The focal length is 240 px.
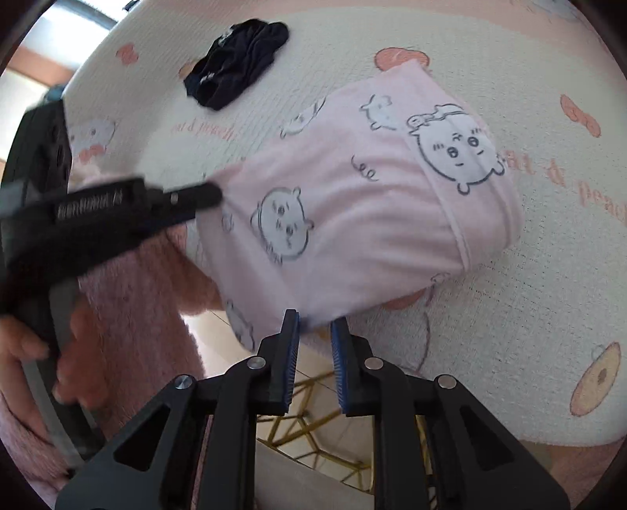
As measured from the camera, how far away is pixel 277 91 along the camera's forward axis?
198 mm

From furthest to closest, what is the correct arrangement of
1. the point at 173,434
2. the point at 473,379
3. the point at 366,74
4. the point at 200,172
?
1. the point at 200,172
2. the point at 366,74
3. the point at 473,379
4. the point at 173,434

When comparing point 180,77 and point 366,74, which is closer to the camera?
point 366,74

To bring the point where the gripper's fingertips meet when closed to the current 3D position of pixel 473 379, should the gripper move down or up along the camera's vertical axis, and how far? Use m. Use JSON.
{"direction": "down", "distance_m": 0.034}

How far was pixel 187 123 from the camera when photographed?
0.265 m

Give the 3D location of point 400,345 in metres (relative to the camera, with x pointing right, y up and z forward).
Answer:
(0.053, -0.051, 0.131)

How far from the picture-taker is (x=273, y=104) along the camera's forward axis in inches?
7.70

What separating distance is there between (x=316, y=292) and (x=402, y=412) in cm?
7.8

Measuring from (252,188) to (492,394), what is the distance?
0.195 m

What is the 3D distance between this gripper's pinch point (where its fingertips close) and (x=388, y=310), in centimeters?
4.6

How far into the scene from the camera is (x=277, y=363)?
0.075 meters

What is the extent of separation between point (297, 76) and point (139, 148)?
30.9cm

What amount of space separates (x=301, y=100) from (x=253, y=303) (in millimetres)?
174

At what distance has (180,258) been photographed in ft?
0.780

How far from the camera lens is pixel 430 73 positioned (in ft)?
0.448

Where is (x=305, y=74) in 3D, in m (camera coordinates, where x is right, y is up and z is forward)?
(-0.006, 0.181, 0.188)

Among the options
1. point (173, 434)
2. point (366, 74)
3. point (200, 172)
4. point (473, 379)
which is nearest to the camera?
point (173, 434)

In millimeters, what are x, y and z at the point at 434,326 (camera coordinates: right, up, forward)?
(71, -39, 124)

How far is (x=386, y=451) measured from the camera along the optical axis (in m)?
0.039

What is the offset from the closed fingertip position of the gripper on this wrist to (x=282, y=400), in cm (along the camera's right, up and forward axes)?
(-0.9, -0.4, -6.9)

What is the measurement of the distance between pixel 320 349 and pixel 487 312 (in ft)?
0.380

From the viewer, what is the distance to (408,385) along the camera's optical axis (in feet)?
0.197

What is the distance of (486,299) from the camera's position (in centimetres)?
11.1

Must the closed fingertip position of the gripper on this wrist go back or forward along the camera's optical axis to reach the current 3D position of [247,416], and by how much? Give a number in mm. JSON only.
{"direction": "back", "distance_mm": 77}

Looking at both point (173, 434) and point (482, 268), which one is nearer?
point (173, 434)

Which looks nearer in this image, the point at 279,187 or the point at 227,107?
the point at 279,187

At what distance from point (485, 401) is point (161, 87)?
1.924 ft
